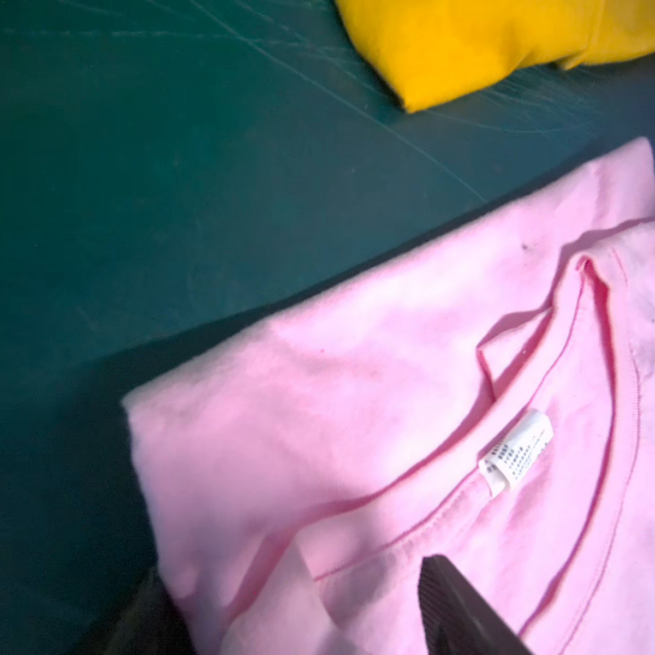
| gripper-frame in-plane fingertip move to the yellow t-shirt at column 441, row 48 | right 46 millimetres and up 114 millimetres |
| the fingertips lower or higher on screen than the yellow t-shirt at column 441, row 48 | lower |
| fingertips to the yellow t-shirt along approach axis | 89 millimetres |
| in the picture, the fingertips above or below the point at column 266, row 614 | above |
